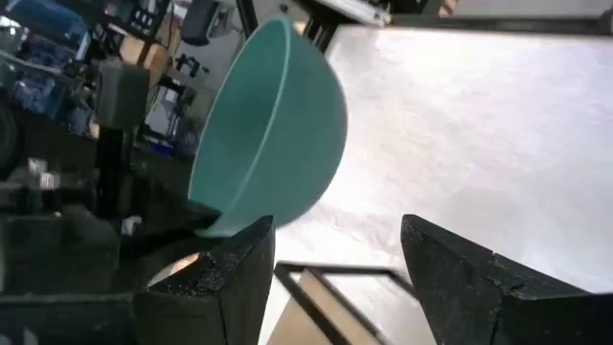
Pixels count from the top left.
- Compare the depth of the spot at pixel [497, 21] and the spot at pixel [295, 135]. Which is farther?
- the spot at pixel [497, 21]
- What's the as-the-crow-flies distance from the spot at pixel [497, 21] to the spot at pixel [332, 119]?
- approximately 30.5 cm
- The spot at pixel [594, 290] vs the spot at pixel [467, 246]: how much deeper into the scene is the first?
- approximately 18.2 cm
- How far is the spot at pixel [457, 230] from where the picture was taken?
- approximately 35.2 cm
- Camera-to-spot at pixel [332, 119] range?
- approximately 20.7 cm
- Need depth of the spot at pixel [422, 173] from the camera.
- approximately 40.0 cm
